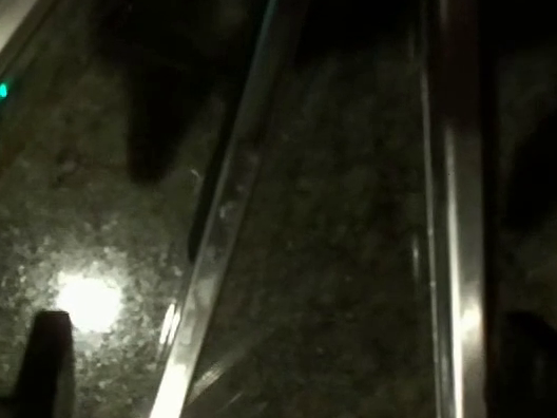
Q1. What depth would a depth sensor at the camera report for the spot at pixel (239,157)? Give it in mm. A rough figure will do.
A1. Approximately 191 millimeters.

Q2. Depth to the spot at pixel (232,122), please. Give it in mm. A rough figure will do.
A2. About 188 millimeters.

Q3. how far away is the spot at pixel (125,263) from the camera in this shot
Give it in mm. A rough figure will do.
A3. That's 200 millimeters.

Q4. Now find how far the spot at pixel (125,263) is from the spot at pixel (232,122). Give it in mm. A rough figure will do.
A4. Around 47 millimeters, point to point.

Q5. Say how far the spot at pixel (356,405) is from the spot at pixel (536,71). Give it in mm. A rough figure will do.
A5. Estimated: 96 millimeters.

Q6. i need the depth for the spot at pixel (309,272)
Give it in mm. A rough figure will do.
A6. That's 203 millimeters.

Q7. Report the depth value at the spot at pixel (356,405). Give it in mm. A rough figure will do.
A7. It's roughly 218 millimeters from the lens.

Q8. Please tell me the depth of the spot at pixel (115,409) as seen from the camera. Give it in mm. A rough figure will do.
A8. Approximately 216 millimeters.

